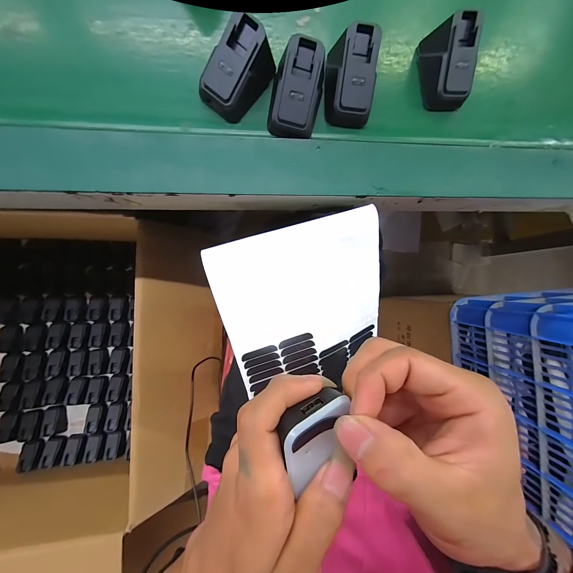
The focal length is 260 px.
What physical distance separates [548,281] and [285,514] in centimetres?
141.7

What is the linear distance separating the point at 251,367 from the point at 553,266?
4.486 feet

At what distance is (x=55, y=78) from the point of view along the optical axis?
1.29 meters

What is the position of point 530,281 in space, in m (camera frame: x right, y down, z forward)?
(0.990, -0.021, 1.040)

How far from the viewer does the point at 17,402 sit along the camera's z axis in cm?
60.8

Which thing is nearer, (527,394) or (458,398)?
(458,398)

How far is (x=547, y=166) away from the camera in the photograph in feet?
0.90

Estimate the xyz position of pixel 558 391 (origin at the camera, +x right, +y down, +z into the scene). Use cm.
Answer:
(43.6, 16.9, 41.0)

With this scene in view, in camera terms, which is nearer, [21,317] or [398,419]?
[398,419]

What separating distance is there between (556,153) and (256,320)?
36.8cm

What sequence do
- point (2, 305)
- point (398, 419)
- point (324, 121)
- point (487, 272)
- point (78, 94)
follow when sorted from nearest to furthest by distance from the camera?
point (398, 419)
point (324, 121)
point (2, 305)
point (487, 272)
point (78, 94)

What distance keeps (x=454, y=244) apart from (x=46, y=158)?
1.22 metres

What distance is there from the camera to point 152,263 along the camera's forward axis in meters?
0.50

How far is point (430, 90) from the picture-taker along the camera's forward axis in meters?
0.25

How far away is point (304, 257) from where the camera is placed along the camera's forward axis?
0.25 meters

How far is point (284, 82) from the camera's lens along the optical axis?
213mm

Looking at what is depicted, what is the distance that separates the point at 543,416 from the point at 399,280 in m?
0.77

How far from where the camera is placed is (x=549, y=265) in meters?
1.03

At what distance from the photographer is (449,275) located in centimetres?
104.5

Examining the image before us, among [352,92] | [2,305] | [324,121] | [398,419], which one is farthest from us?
[2,305]

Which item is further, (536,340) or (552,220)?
(552,220)

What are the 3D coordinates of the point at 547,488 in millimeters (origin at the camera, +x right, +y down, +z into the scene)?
(442, 343, 434)

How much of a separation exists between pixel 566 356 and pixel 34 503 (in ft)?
3.52
